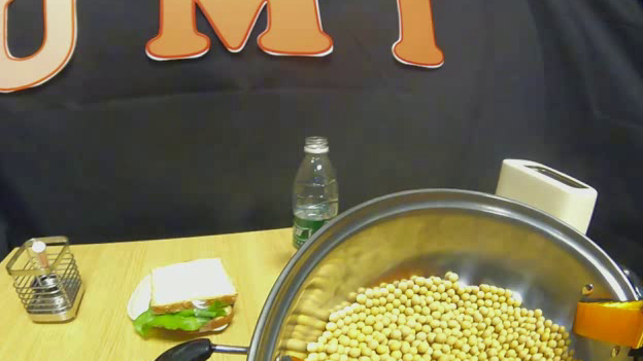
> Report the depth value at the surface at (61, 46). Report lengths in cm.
The camera is 37.9 cm from the surface at (61, 46).
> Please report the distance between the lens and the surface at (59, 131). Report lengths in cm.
Somewhere near 41.7 cm.
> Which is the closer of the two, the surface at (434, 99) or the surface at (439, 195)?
The surface at (439, 195), I think.
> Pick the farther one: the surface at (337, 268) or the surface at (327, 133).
The surface at (327, 133), by depth.
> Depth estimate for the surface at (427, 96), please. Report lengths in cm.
Close to 66.0 cm.
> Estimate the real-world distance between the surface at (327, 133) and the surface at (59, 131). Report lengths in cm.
roughly 48.4 cm
